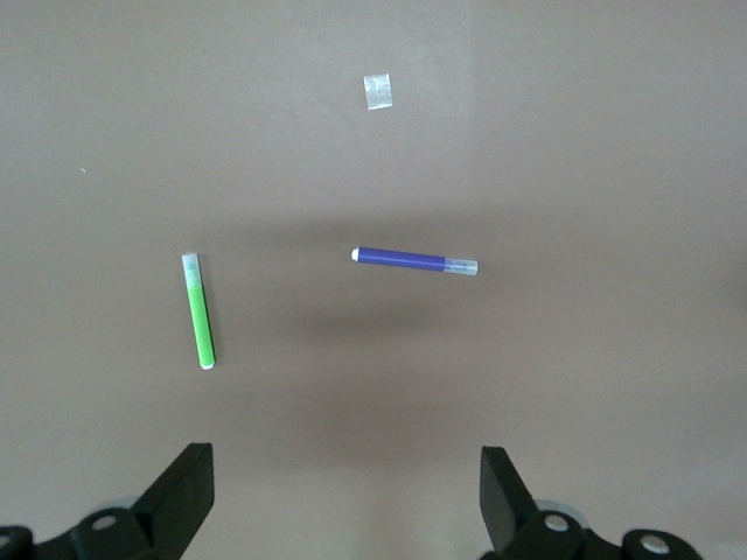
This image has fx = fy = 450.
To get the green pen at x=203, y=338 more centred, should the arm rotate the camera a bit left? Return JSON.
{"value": "yes"}
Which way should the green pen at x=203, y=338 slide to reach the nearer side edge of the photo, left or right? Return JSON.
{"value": "left"}
